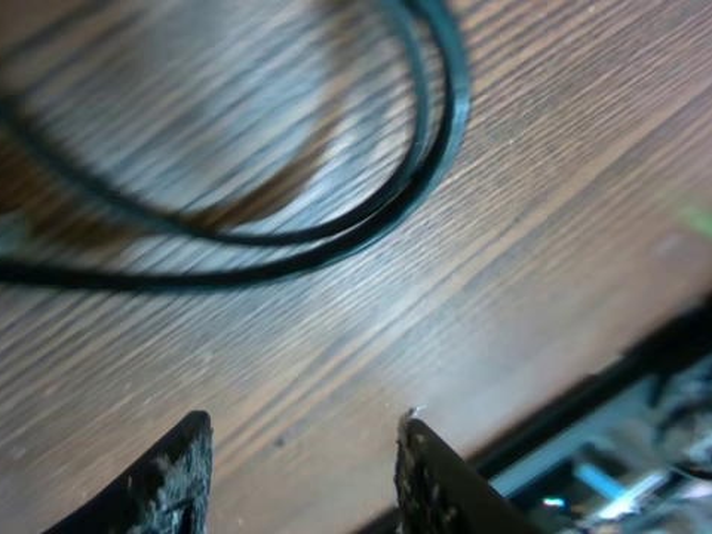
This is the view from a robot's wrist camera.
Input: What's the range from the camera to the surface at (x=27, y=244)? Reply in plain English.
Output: The surface at (x=27, y=244) sits about 8.3 cm away.
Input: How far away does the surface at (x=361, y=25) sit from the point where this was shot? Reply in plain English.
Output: The surface at (x=361, y=25) sits about 8.8 cm away.
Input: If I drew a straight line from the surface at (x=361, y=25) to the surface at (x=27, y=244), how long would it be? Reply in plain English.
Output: ~7.3 cm
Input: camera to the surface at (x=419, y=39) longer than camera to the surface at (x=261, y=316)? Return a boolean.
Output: false
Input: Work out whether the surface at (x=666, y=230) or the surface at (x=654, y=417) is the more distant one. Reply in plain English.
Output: I think the surface at (x=654, y=417).
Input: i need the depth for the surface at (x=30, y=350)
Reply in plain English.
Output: 9.9 cm from the camera.
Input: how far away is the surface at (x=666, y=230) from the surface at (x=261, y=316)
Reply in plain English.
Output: About 18.6 cm.
